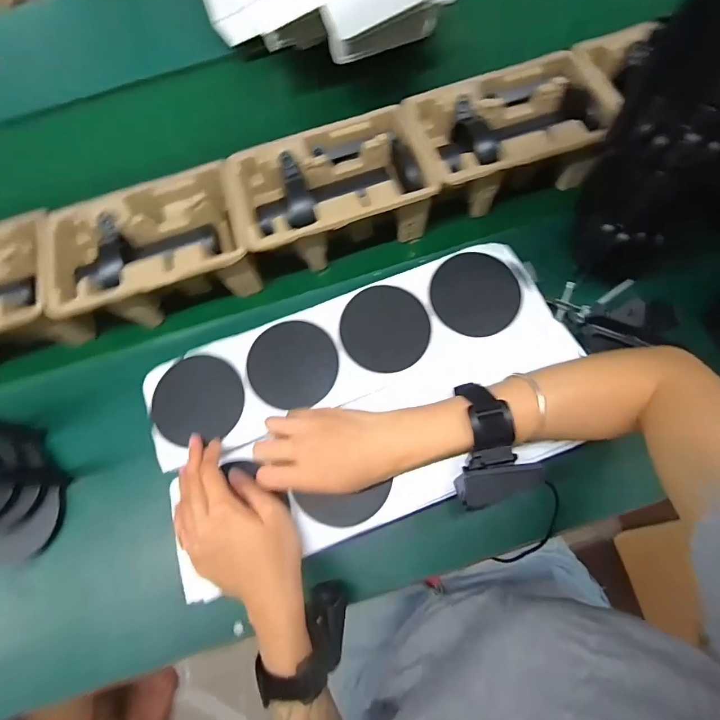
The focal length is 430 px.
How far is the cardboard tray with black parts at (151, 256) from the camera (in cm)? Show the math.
Endpoints: (40, 294), (239, 231)
Actual span ≈ 26.6 cm
Span in the image = √((239 - 40)² + (294 - 231)²) = 209 px
Depth = focal length · actual span / span in the image = 430 · 26.6 / 209 = 54.7 cm
